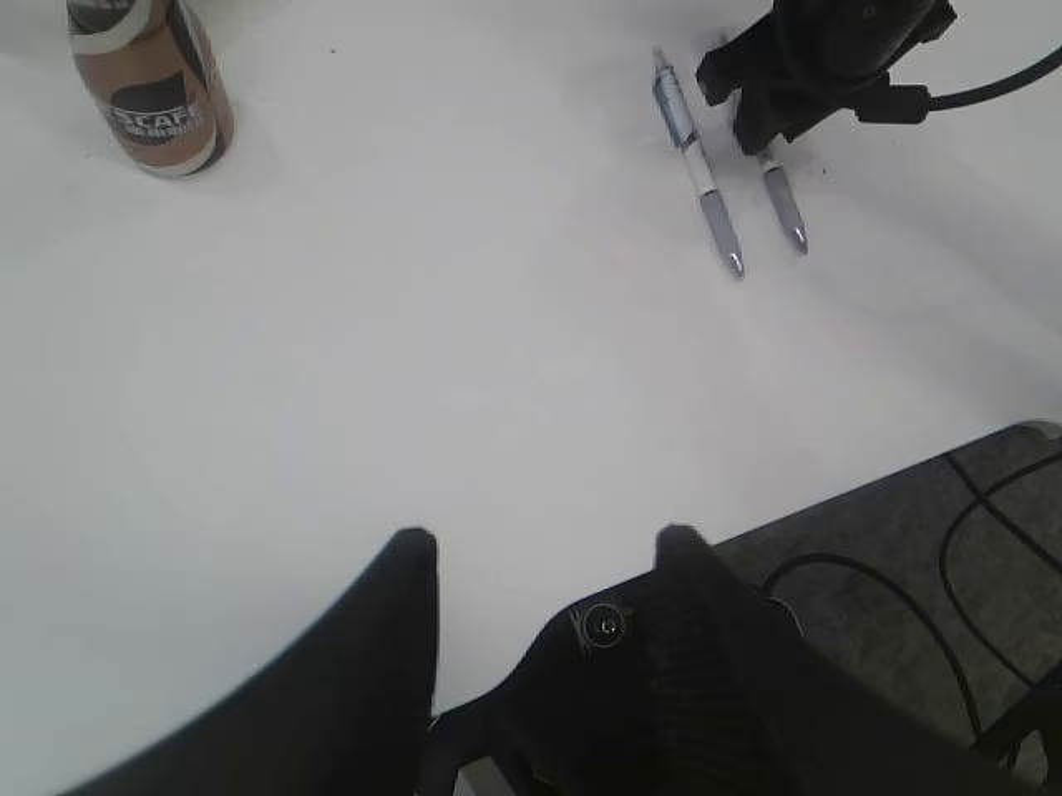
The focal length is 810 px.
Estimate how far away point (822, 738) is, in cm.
6.8
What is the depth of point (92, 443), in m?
0.387
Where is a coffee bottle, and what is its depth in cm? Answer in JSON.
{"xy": [141, 50], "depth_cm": 33.3}
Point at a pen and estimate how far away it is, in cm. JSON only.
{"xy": [669, 98], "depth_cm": 48.4}
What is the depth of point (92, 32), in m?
0.322
